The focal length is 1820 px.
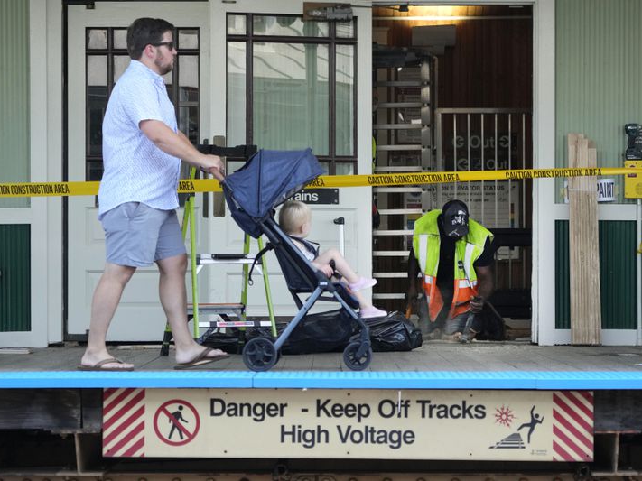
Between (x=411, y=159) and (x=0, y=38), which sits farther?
(x=411, y=159)

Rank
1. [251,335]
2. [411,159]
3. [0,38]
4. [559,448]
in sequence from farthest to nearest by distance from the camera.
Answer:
[411,159], [0,38], [251,335], [559,448]

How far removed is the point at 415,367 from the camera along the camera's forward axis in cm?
922

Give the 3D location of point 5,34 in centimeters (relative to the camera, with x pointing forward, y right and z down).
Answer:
(1319, -228, -149)

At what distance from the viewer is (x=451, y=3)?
1373cm

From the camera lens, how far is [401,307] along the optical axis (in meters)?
17.3

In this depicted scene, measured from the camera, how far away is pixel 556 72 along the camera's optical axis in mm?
13320

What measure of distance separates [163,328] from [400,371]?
5096 mm

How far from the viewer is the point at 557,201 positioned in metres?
13.3

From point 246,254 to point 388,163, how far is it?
333 inches

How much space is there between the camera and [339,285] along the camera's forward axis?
943 centimetres

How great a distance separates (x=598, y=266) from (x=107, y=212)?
487 cm

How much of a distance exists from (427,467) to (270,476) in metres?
0.87

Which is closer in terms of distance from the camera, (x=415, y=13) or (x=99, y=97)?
(x=99, y=97)

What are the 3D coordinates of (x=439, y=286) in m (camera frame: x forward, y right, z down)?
(14.15, 0.92, 0.36)

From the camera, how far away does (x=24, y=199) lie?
13.1 meters

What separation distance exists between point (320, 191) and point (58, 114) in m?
2.01

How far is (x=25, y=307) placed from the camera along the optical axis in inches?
518

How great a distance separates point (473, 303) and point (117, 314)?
8.79ft

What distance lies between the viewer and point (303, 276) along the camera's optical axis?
937cm

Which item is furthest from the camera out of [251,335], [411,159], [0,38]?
[411,159]

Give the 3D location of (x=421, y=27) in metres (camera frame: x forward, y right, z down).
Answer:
(21.31, 1.17, -2.49)

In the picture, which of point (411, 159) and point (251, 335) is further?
point (411, 159)
